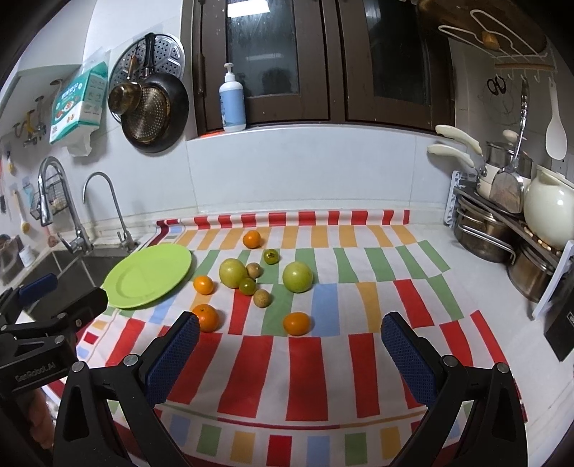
**Question:** Would the green plate @ (149, 275) sit on the left once the photo is rotated through 180 degrees?
**Answer:** no

**Question:** Which way should the green plate @ (149, 275) slide to get closer to the centre of the photo, left or right?
**Answer:** right

